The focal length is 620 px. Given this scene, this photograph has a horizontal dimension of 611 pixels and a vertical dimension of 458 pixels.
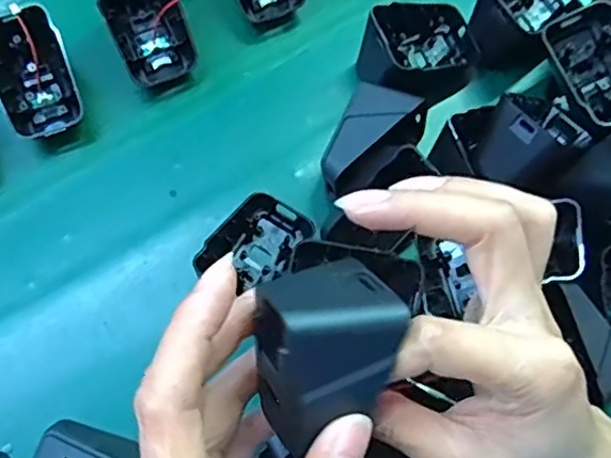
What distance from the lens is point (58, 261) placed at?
0.350 meters

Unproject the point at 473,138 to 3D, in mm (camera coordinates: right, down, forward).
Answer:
(93, -49, 358)

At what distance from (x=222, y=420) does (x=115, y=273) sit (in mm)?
160

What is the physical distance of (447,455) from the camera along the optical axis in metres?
0.216

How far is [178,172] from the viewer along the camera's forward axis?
1.222 feet

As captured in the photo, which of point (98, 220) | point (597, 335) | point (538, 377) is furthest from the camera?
point (98, 220)

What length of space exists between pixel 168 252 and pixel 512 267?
7.94 inches

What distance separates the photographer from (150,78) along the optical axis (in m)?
0.392

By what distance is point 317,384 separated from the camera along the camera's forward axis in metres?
0.193

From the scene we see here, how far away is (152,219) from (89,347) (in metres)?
0.081

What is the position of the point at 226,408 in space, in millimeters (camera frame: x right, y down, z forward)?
(-29, 65, 217)

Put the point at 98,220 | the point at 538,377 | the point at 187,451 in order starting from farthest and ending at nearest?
the point at 98,220
the point at 538,377
the point at 187,451

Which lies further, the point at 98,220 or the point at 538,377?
the point at 98,220

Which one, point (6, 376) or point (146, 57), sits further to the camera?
point (146, 57)

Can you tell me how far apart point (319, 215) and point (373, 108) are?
6.4 centimetres

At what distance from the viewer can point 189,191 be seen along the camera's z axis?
368mm

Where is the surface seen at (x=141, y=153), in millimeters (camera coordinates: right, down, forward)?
(-99, -44, 377)

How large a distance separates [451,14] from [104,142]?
0.738 ft

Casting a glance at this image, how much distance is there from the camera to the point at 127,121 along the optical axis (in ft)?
1.292

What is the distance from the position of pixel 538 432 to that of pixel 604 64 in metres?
0.253

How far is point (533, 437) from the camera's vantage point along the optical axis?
0.208 metres

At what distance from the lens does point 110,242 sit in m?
0.354

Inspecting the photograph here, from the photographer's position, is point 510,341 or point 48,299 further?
point 48,299
